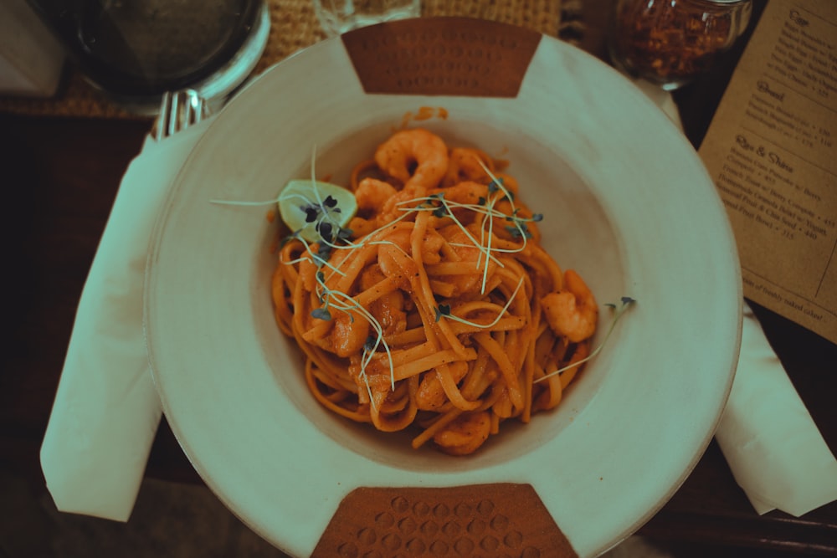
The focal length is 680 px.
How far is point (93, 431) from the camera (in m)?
0.300
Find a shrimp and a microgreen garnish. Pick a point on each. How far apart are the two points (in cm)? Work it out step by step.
Shrimp: at (572, 309), depth: about 31.4 cm
Microgreen garnish: at (607, 335), depth: about 30.9 cm
Gap in the image plane: about 1.9 cm
Depth gap = 31.4 - 30.9 = 0.5 cm
Distance = sqrt(gap in the image plane^2 + depth gap^2) = sqrt(1.9^2 + 0.5^2) = 2.0 cm
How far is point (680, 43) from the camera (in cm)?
33.7
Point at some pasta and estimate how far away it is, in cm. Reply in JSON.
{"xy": [433, 299], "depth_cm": 29.7}
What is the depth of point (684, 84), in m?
0.355
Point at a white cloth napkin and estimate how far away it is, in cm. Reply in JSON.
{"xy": [111, 355], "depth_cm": 31.2}
